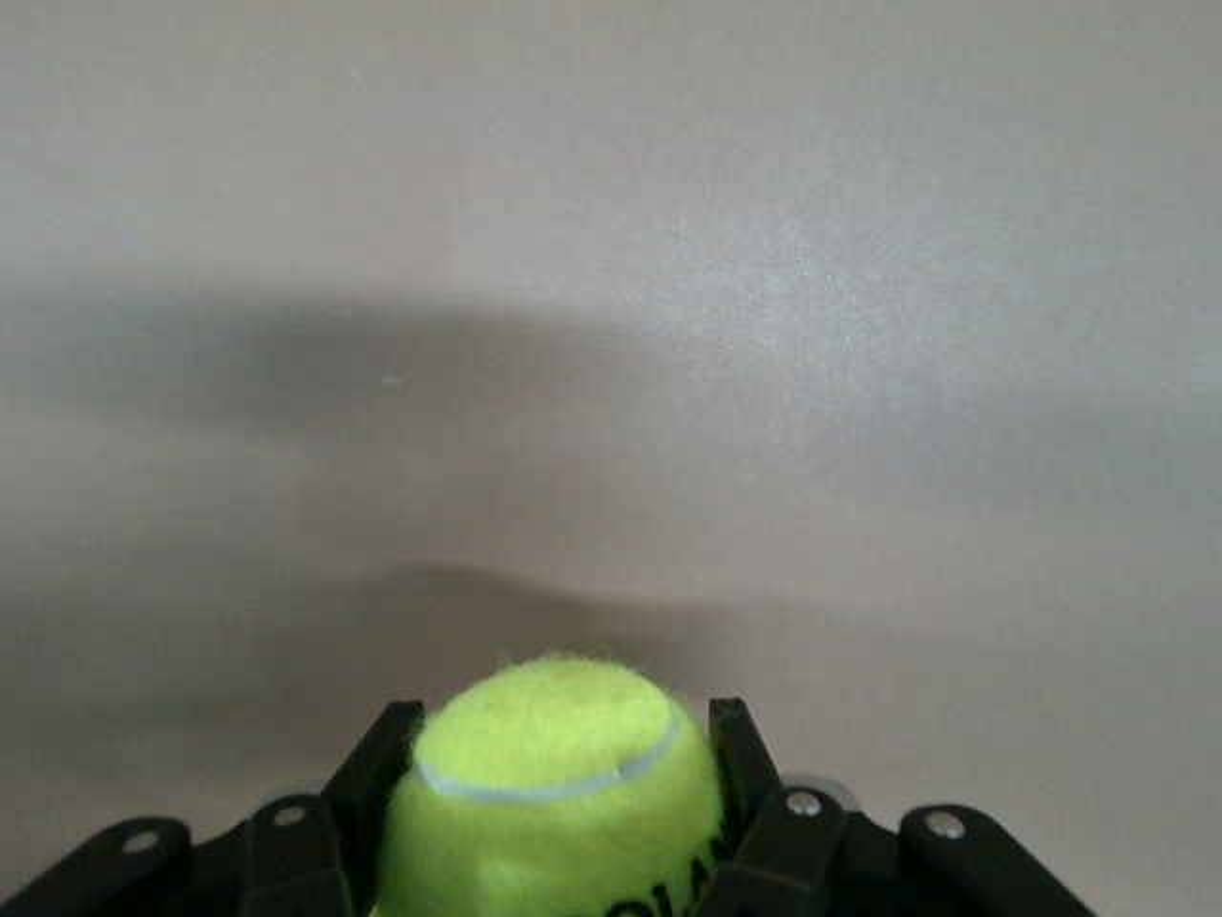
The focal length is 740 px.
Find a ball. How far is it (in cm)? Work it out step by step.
Position in the image: (552, 784)
Edge pixels: (394, 786), (720, 786)
Apparent span = 720 - 394 = 326 px
Physical span ≈ 5.6 cm
Distance = focal length * physical span / apparent span = 740 * 5.6 / 326 = 12.7 cm
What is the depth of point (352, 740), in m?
0.206
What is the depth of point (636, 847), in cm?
11.1
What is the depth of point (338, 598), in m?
0.199
